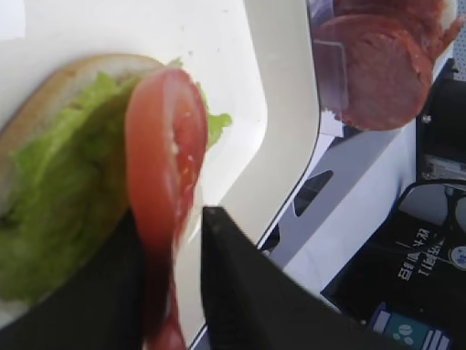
the tomato slice at [164, 157] distance to camera	3.7 inches
the tomato slice at [164, 157] vert. offset from the gripper's centerline, wrist cam	1.2 inches up
